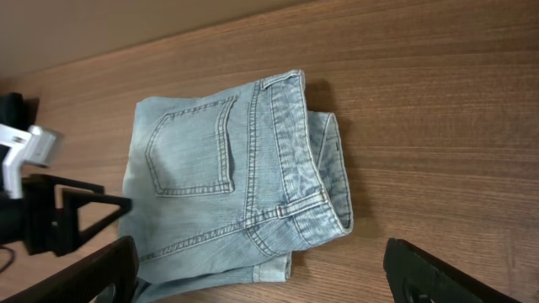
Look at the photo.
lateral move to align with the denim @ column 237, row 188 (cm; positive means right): -3.4
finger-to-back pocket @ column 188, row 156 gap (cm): 27.0
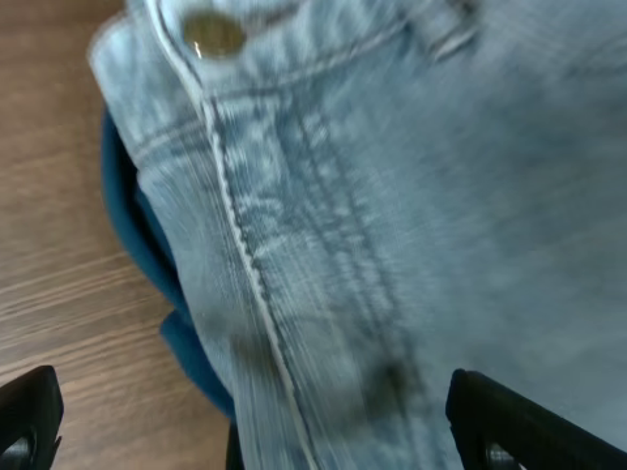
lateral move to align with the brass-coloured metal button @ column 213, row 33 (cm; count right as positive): -1.4
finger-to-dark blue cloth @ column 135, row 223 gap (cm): 7.8
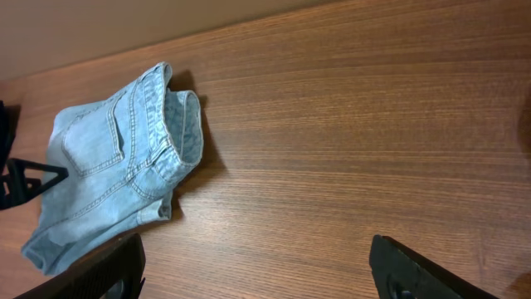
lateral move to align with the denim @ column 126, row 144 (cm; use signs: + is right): -19.2
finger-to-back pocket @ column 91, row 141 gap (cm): 40.7
